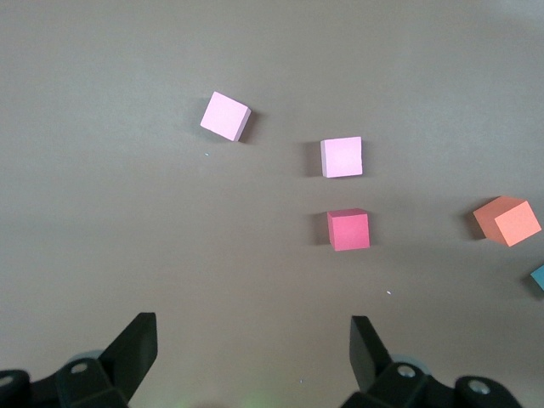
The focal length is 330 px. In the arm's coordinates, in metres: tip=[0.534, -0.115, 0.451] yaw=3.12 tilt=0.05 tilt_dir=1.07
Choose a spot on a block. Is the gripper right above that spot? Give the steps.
Block: pixel (225, 118)
Where the gripper would land: (275, 207)
Error right in the picture ≈ -0.076 m
Error up in the picture ≈ 0.155 m
Picture right, in the arm's axes = (cos(yaw), sin(yaw)) = (cos(3.12), sin(3.12)) = (-1.000, 0.022)
Picture up, in the arm's axes = (-sin(yaw), cos(yaw)) = (-0.022, -1.000)
Move = error right · picture right + error up · picture up = -0.076 · (-1.000, 0.022) + 0.155 · (-0.022, -1.000) = (0.073, -0.157) m
New position = tip + move = (0.534, -0.115) + (0.073, -0.157) = (0.607, -0.272) m
Distance to move = √(0.073² + (-0.157)²) = 0.173 m
Lined up (within 0.02 m)? 0.173 ≥ 0.02, so no
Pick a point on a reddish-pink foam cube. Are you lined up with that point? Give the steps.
Reddish-pink foam cube: pixel (348, 224)
Where the gripper would land: (275, 207)
Error right in the picture ≈ 0.126 m
Error up in the picture ≈ -0.023 m
Picture right, in the arm's axes = (cos(yaw), sin(yaw)) = (cos(3.12), sin(3.12)) = (-1.000, 0.022)
Picture up, in the arm's axes = (-sin(yaw), cos(yaw)) = (-0.022, -1.000)
Move = error right · picture right + error up · picture up = 0.126 · (-1.000, 0.022) + (-0.023) · (-0.022, -1.000) = (-0.125, 0.026) m
New position = tip + move = (0.534, -0.115) + (-0.125, 0.026) = (0.409, -0.089) m
Distance to move = √((-0.125)² + 0.026²) = 0.128 m
Lined up (within 0.02 m)? 0.128 ≥ 0.02, so no
